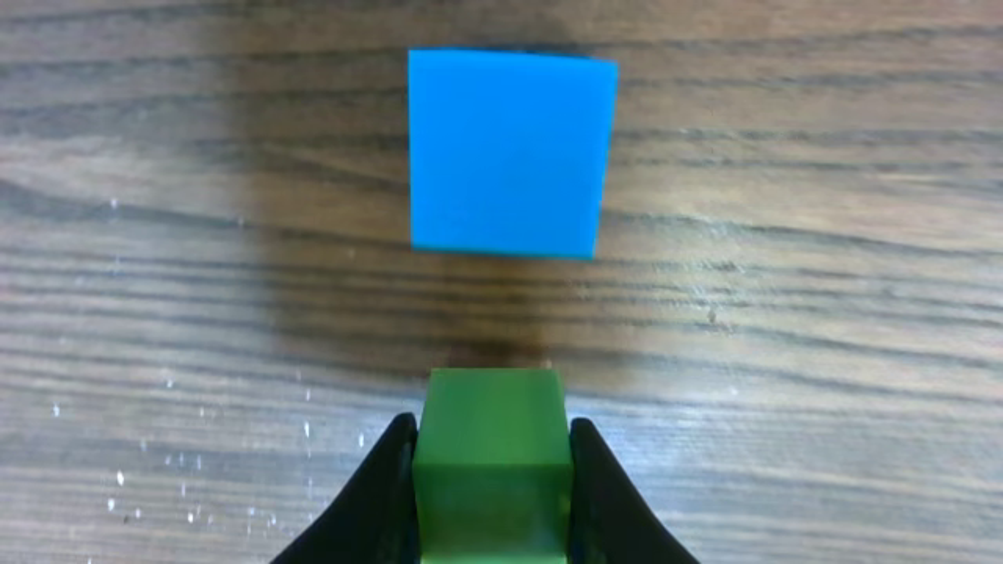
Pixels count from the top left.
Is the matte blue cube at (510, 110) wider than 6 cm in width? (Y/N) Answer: N
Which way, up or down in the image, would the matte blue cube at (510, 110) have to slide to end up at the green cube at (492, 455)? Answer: down
